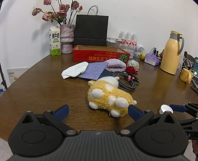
Q1. distance from pixel 73,31 to the red flower at 131,70? Roughly is fine.
A1. 55 centimetres.

Q2. Let me know the depth of the white cloth at 74,71. Roughly is fine.
A2. 33 centimetres.

Q3. In this photo, does the lavender towel at 116,65 lie less than 90 centimetres from the point the shot was taken from?
A3. Yes.

Q4. The blue-purple cloth at 94,71 and pixel 134,130: which is further from the camera?
A4. The blue-purple cloth at 94,71.

Q5. Which is nearest the camera out of the brown wooden table at 43,89 and pixel 143,74?
A5. The brown wooden table at 43,89.

Q6. The open red box at 99,55: less than 20 centimetres from camera?
A6. No.

Q7. Measure how far the open red box at 99,55 and the white cloth at 74,71 are from each other. Roughly is fine.
A7. 22 centimetres.

